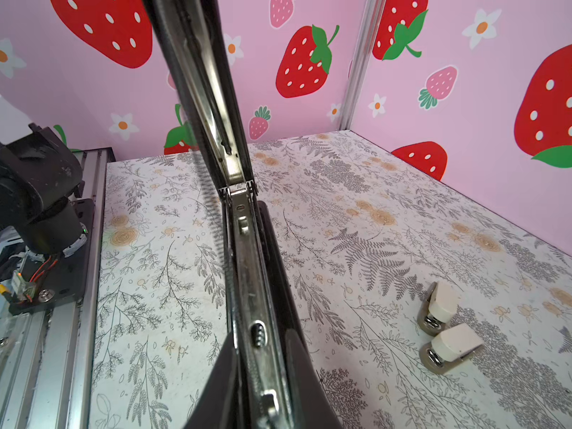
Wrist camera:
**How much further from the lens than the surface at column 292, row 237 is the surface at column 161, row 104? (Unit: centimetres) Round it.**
15

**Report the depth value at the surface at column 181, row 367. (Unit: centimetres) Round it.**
24

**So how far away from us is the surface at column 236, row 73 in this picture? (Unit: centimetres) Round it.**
60

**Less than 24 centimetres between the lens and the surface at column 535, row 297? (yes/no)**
no

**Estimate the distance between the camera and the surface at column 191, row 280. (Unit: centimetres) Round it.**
32

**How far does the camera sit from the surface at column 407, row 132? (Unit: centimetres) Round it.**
70

